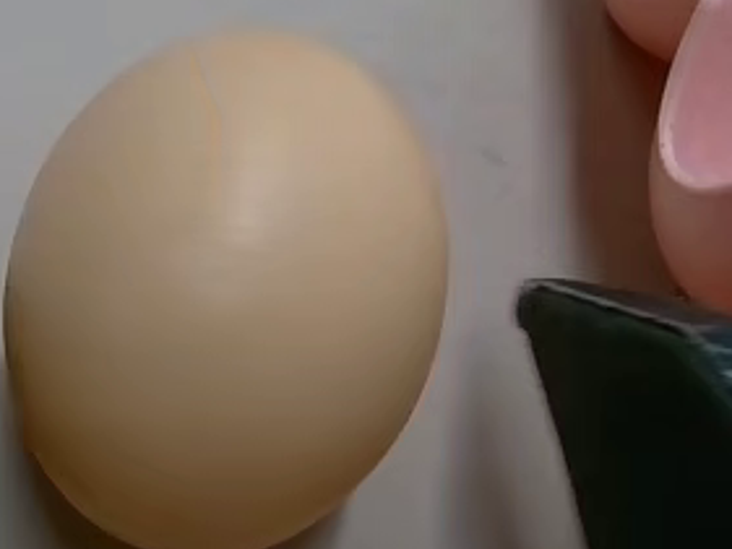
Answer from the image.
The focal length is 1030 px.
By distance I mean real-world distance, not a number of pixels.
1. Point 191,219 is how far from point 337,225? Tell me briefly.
distance from point 337,225 to point 191,219 is roughly 1.2cm
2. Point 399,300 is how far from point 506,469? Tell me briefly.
distance from point 506,469 to point 399,300 is roughly 3.7cm
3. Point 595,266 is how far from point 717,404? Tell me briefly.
distance from point 717,404 to point 595,266 is roughly 6.4cm
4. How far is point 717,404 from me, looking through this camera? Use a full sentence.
The distance between the camera and point 717,404 comes out to 7.5cm.
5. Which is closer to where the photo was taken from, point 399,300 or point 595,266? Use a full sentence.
In the comparison between point 399,300 and point 595,266, the closer to the camera is point 399,300.
